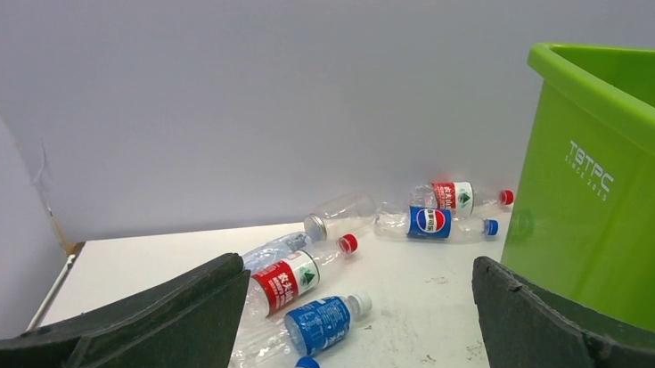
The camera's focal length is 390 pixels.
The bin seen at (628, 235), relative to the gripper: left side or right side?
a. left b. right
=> b
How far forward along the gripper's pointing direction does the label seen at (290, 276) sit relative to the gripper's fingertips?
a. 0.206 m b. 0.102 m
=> a
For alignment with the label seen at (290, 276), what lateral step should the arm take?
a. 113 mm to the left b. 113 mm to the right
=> a
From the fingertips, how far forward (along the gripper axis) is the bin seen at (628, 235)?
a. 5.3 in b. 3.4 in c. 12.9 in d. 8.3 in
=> b
